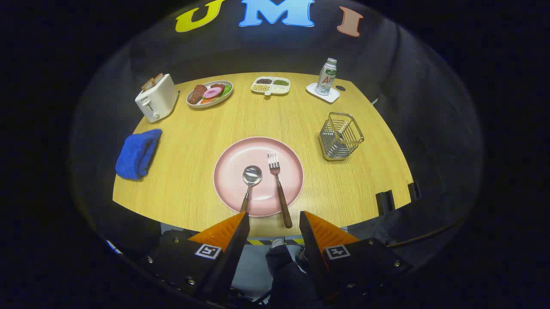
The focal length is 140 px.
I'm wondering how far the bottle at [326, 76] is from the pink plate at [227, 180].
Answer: I get 22.1 inches.
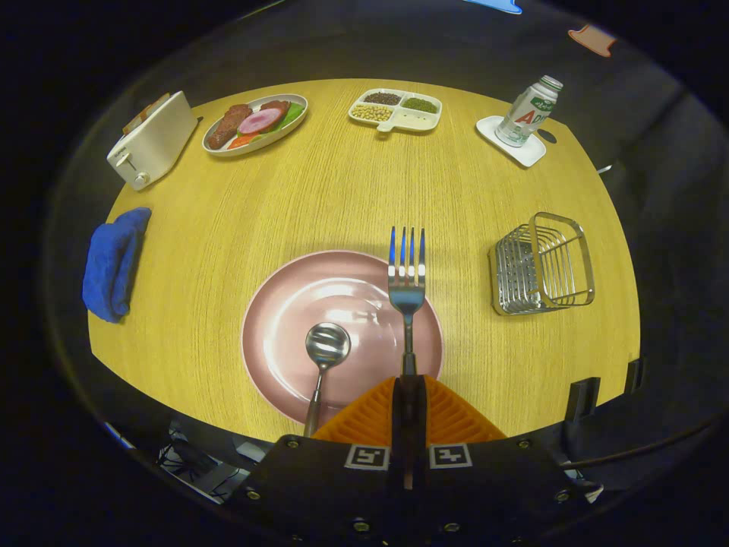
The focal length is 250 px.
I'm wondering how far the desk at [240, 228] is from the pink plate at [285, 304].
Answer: I get 5.3 inches.
